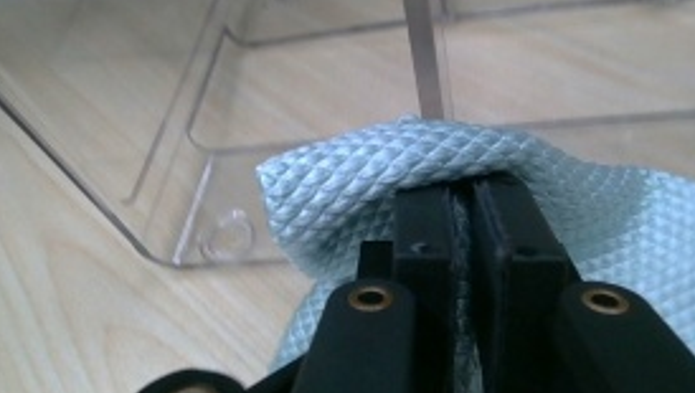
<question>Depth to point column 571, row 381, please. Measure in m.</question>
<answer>0.064 metres or so.</answer>
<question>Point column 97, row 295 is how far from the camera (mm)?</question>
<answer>Around 157 millimetres.</answer>
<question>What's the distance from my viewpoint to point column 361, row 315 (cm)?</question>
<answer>Depth: 6.6 centimetres.</answer>
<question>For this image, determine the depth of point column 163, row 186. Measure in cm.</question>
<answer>It's 17.8 centimetres away.</answer>
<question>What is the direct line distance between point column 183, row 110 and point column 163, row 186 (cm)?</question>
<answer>Somewhere around 3.5 centimetres.</answer>
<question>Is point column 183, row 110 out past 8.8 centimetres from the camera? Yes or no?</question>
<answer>yes</answer>
